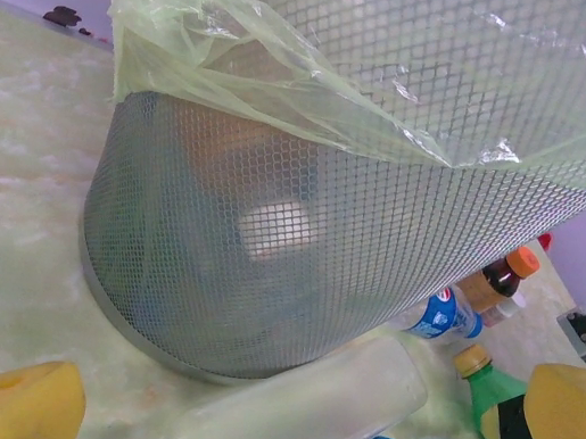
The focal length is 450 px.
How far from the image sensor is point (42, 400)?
80 millimetres

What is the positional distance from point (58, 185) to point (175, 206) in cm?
16.1

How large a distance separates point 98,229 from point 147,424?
117mm

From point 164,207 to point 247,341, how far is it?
3.52 inches

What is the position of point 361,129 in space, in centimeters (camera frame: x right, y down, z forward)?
(2.0, -2.6, 12.9)

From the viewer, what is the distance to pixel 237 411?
0.815ft

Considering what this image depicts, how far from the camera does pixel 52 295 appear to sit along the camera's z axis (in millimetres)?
269

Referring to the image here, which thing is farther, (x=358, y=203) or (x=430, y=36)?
(x=358, y=203)

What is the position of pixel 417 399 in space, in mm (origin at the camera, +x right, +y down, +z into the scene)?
(87, 127, 311)

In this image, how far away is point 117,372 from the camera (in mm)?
263

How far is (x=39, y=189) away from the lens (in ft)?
1.001

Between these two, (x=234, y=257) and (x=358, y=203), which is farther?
(x=234, y=257)

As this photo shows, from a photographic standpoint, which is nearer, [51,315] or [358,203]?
[358,203]

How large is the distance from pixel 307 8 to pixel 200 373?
0.231 meters

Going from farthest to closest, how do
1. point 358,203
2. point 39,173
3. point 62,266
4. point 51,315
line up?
point 39,173 → point 62,266 → point 51,315 → point 358,203

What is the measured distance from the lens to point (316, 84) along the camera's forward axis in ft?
0.400

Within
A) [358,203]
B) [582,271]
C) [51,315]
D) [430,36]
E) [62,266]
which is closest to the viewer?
[430,36]

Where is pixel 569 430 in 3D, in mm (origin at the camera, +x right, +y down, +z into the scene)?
(50, 38, 80)

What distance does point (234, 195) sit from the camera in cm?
18.0

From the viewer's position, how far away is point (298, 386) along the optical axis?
269mm

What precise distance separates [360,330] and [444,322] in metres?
0.167

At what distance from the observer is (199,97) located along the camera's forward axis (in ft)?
0.502

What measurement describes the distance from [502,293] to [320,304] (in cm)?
30.7
